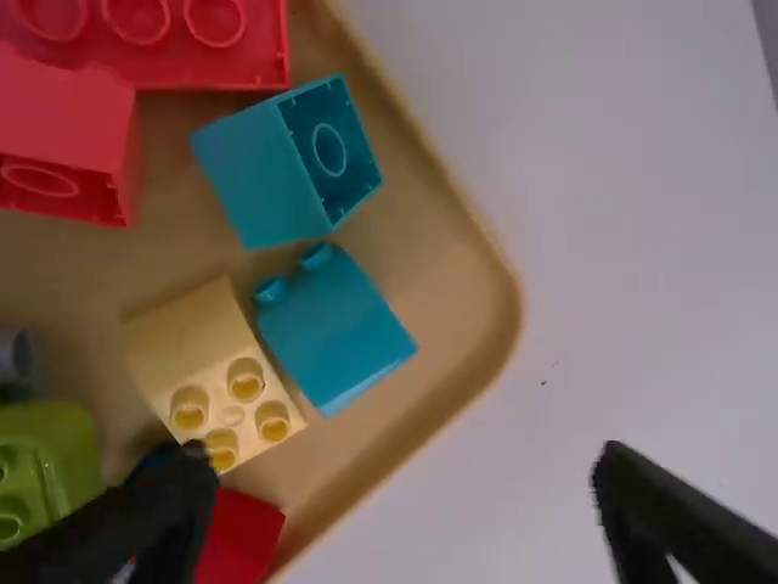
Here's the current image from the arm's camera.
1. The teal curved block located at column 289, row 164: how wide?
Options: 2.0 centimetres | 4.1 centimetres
4.1 centimetres
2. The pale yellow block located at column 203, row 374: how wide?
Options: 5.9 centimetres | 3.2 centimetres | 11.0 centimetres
3.2 centimetres
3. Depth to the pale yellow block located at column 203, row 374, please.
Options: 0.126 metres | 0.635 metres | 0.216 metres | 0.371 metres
0.126 metres
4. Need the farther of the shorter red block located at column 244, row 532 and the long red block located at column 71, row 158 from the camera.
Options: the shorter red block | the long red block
the shorter red block
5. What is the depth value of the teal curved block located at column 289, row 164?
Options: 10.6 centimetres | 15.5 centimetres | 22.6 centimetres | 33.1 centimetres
10.6 centimetres
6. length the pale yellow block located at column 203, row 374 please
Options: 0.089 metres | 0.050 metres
0.050 metres
